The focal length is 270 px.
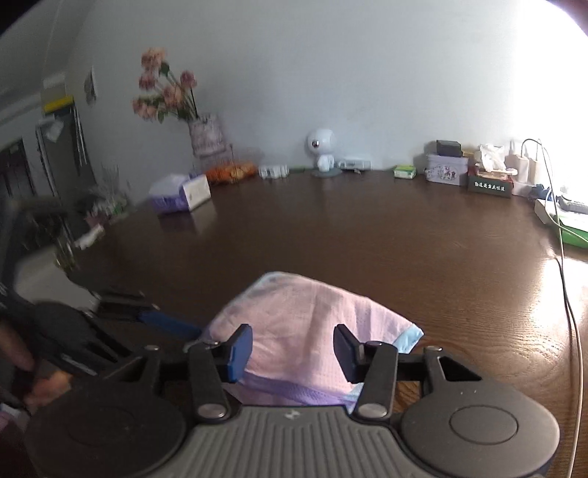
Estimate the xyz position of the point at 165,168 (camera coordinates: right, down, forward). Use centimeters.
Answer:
(-76.2, -57.8, 142.6)

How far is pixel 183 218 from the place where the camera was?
2.026ft

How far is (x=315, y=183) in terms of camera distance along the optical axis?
2.170 ft

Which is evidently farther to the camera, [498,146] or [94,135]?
[94,135]

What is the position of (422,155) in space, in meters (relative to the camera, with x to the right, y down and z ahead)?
(0.337, -0.288, 0.616)

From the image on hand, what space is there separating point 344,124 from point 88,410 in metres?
0.810

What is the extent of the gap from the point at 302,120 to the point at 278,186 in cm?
26.6

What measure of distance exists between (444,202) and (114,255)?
70.0cm

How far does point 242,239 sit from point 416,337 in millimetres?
322

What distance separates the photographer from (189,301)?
1.055 ft

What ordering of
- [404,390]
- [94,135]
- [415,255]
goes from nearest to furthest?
1. [404,390]
2. [415,255]
3. [94,135]

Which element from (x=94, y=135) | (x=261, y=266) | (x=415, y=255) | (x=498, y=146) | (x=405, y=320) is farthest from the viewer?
(x=94, y=135)

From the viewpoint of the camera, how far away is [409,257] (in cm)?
32.2

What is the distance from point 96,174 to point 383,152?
2976mm

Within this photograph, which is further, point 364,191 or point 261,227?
point 364,191

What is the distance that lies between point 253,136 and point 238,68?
0.889 feet

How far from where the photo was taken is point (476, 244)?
317 mm

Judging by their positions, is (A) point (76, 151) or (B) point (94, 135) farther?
(A) point (76, 151)

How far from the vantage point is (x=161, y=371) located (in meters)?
0.074

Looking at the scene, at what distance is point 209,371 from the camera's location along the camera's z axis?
72 mm

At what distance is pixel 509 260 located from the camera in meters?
0.273

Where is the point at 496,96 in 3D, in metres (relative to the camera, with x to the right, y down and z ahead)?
(0.474, -0.396, 0.407)

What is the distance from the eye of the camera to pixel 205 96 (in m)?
0.911
